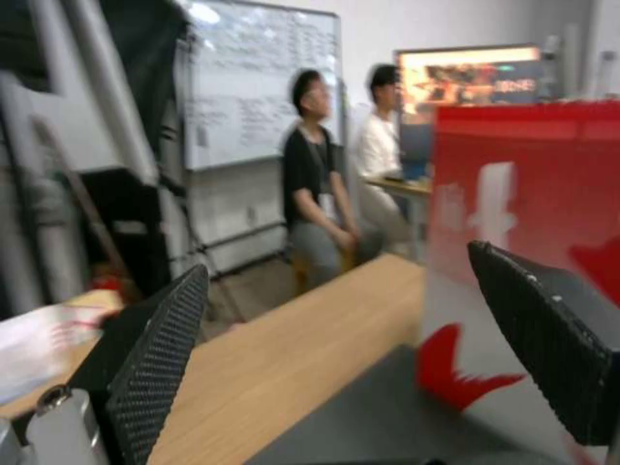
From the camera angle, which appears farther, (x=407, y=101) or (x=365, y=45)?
(x=365, y=45)

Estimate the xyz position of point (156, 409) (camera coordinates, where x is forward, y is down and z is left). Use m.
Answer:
(0.085, 0.035, 0.041)

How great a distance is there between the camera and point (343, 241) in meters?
1.77

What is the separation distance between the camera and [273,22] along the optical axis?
8.030 ft

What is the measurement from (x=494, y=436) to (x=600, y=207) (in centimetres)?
22.5

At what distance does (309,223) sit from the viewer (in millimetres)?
1838

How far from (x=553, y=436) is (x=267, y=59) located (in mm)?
2524

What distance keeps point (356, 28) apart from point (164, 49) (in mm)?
2331

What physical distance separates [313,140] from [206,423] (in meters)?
1.64

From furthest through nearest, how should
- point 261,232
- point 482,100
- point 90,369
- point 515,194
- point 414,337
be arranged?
point 261,232 → point 482,100 → point 414,337 → point 515,194 → point 90,369

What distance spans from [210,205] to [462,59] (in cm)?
197.4

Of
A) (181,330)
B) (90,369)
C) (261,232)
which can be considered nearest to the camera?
(90,369)

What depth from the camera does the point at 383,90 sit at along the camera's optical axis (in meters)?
2.12

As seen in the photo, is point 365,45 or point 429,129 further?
point 365,45

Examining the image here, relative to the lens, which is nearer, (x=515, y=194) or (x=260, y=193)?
(x=515, y=194)

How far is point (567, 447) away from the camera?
0.32 meters

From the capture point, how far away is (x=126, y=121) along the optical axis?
91.2 centimetres

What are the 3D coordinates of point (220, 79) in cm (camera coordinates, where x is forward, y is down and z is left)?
(229.7, -86.6, 64.7)

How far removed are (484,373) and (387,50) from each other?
3.26 metres

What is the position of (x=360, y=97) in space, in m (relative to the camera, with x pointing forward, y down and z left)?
(3.097, -1.031, -0.508)

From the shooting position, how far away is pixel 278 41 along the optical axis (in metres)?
2.49

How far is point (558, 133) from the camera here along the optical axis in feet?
0.85

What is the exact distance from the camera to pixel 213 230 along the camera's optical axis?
2658 mm
